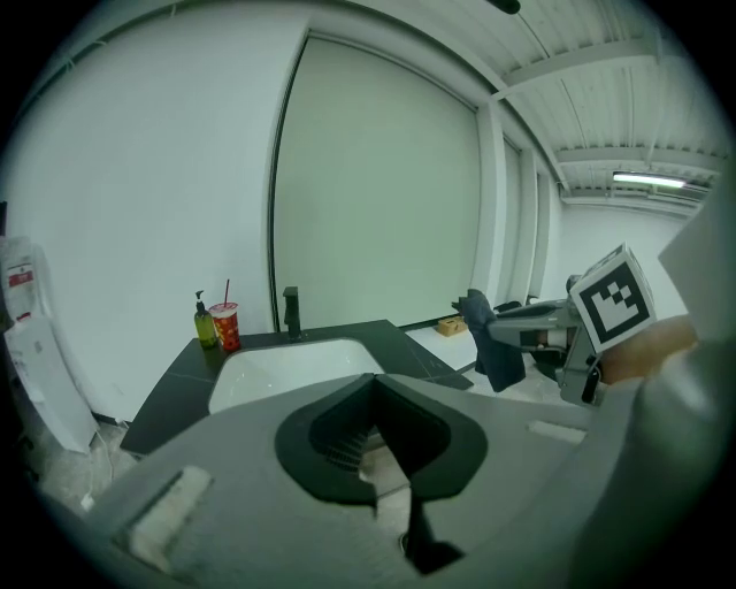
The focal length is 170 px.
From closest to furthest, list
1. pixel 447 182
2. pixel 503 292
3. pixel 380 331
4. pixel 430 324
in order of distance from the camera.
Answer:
1. pixel 380 331
2. pixel 447 182
3. pixel 430 324
4. pixel 503 292

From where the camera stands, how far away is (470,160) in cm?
109.0

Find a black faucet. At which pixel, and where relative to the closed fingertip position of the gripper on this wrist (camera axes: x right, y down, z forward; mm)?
(289, 311), offset (-268, 12, 415)

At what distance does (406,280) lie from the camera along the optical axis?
1.076 m

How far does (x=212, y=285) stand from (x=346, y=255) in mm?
617

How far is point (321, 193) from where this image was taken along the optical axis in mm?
747

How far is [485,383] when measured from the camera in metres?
1.236

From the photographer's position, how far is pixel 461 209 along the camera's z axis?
1151 millimetres

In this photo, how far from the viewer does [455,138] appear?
3.226 feet

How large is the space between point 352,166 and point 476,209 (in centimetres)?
107.6

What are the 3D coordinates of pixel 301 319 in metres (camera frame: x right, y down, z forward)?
(-0.351, 0.146, 0.852)

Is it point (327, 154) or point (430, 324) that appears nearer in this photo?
point (327, 154)

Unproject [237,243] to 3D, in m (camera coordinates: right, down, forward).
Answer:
(-0.490, -0.177, 0.538)

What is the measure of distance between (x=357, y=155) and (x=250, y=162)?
52.3 centimetres

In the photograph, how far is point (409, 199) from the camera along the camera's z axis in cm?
95.0

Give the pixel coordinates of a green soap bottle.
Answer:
(205,326)

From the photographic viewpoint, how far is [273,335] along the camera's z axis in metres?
0.555

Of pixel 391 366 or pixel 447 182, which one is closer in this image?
pixel 391 366

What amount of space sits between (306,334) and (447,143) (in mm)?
1509
